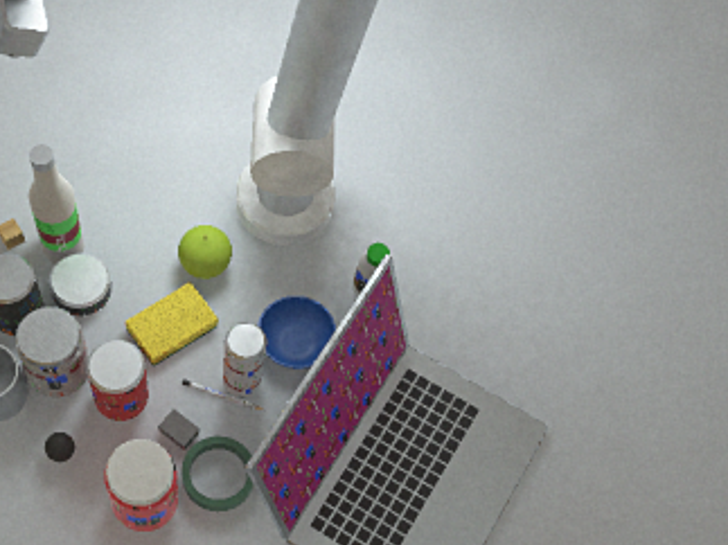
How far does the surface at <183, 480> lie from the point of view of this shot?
1.32 m.
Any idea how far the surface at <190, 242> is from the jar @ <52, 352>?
0.26 m.
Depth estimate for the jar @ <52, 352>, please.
1.28 m.
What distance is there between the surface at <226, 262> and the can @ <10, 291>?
0.30 m.
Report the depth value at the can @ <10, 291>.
1.31 m.
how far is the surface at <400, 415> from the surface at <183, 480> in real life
0.31 m.
